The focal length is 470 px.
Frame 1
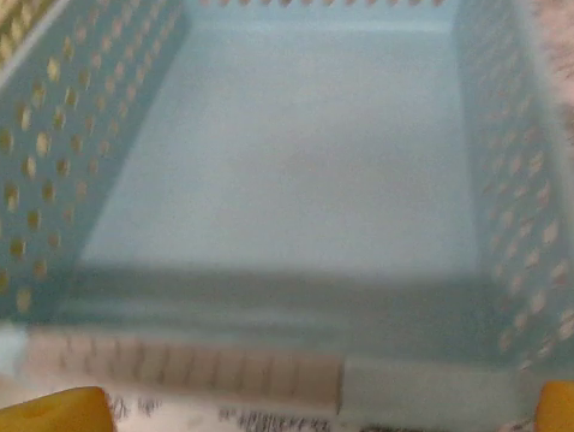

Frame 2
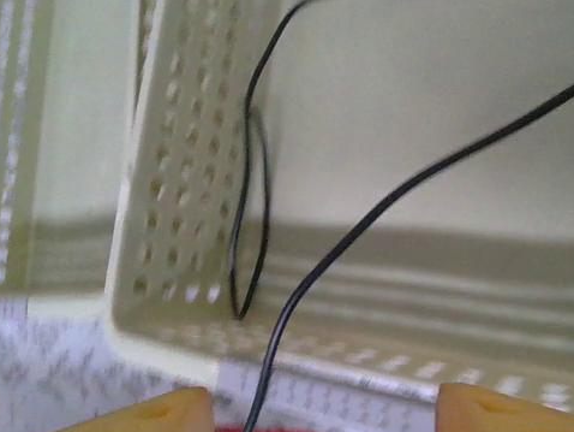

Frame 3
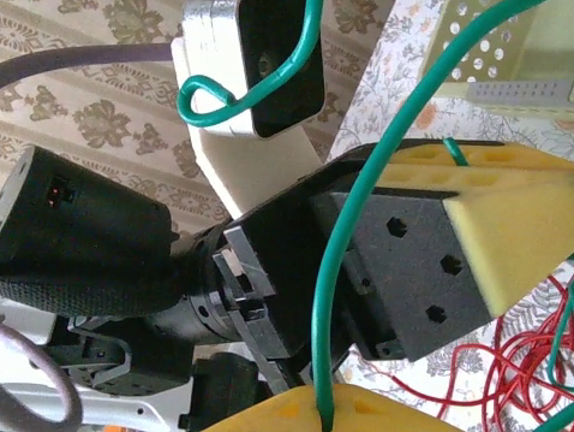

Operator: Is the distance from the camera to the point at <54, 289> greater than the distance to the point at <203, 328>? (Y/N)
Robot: N
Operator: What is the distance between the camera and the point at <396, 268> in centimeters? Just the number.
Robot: 13.0
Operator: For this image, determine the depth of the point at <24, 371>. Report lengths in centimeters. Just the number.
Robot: 26.4
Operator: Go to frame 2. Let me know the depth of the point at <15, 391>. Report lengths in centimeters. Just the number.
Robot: 36.3
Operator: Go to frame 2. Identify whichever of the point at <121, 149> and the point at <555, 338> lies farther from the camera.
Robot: point at <121, 149>
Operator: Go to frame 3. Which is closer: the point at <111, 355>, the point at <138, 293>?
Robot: point at <138, 293>
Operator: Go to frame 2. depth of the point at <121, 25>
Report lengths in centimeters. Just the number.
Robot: 36.5
